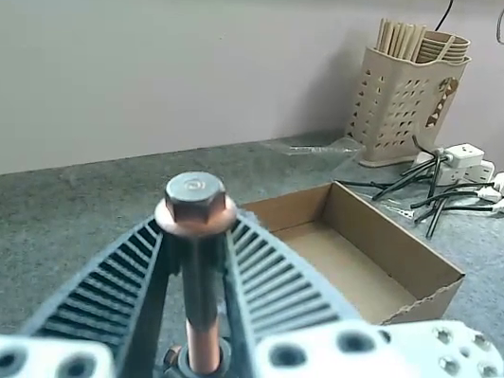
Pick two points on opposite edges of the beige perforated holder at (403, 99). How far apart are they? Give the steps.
Real size: about 15.4 cm
Opposite edges: (390, 163), (416, 63)
Size in the image = sqrt((416 - 390)^2 + (163 - 63)^2) = 103 px
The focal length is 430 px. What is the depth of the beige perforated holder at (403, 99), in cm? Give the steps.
Depth = focal length * real size / size in the image = 430 * 15.4 / 103 = 64.3 cm
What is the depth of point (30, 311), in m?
0.329
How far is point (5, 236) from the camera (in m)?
0.399
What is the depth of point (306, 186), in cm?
55.2
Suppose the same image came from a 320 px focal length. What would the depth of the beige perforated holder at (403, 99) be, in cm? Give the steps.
Depth = focal length * real size / size in the image = 320 * 15.4 / 103 = 47.8 cm
